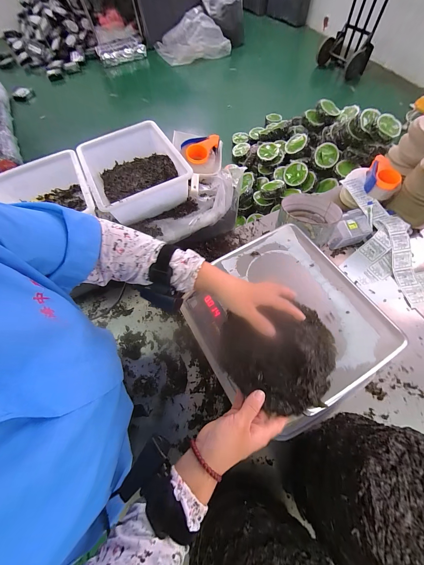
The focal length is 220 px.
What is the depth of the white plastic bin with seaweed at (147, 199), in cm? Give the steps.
Edge pixels: (91, 194), (185, 159)
Physical size ≈ 32.8 cm
Apparent size = √((185 - 91)² + (194 - 159)²) = 100 px
Depth = focal length × physical size / apparent size = 220 × 32.8 / 100 = 72.2 cm
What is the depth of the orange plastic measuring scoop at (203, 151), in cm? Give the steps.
Edge pixels: (181, 148), (220, 140)
Physical size ≈ 14.6 cm
Apparent size = √((220 - 181)² + (148 - 140)²) = 40 px
Depth = focal length × physical size / apparent size = 220 × 14.6 / 40 = 80.3 cm
